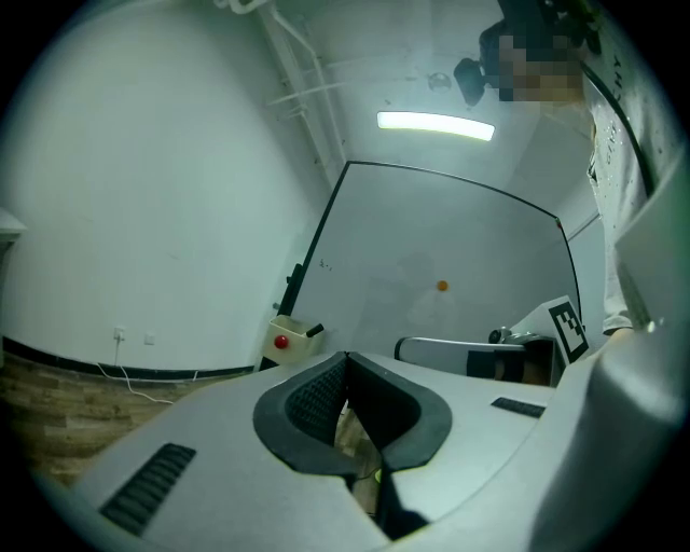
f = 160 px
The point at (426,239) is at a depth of 518 mm.
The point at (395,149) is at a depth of 2145 mm.
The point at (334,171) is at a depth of 2609 mm.
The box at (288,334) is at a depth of 357 mm.
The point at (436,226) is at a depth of 531 mm.
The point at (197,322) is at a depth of 1299 mm.
